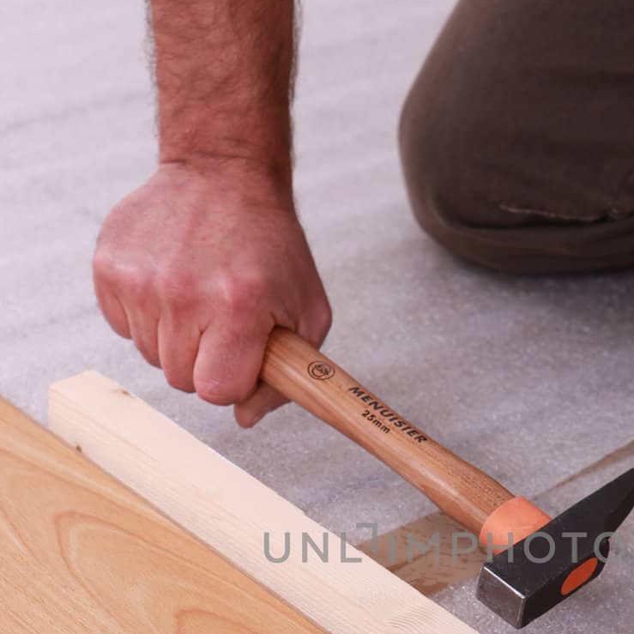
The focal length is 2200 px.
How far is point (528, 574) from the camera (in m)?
1.021
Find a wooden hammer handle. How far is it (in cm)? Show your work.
Position in the image: (379, 431)
Edges: (267, 348), (492, 513)
Span in the image = √((492 - 267)² + (513 - 348)²) = 279 px
Real span ≈ 14.1 cm
Distance from the camera = focal length · real span / span in the image = 2200 · 14.1 / 279 = 111.2 cm
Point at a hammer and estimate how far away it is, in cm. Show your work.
Position in the image: (464, 488)
Edges: (267, 351), (593, 579)
Span in the image = √((593 - 267)² + (579 - 351)²) = 398 px
Real span ≈ 19.3 cm
Distance from the camera = focal length · real span / span in the image = 2200 · 19.3 / 398 = 106.7 cm
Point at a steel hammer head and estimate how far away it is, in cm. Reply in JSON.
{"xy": [558, 554], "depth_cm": 103.2}
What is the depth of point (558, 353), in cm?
135.5
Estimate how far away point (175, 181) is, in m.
1.181
